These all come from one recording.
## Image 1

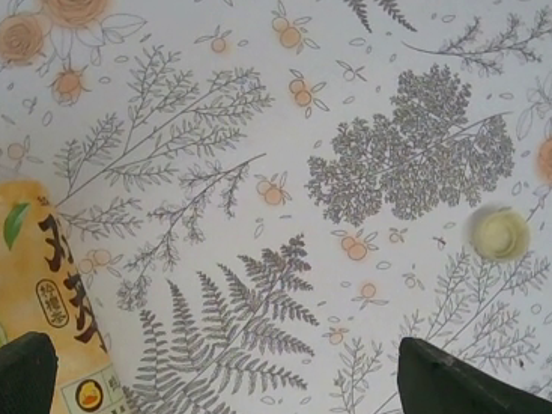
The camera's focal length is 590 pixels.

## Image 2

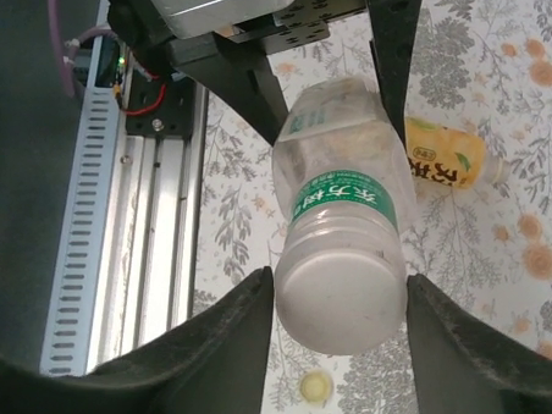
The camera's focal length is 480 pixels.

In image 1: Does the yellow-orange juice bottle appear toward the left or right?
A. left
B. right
A
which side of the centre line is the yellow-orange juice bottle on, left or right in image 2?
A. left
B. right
B
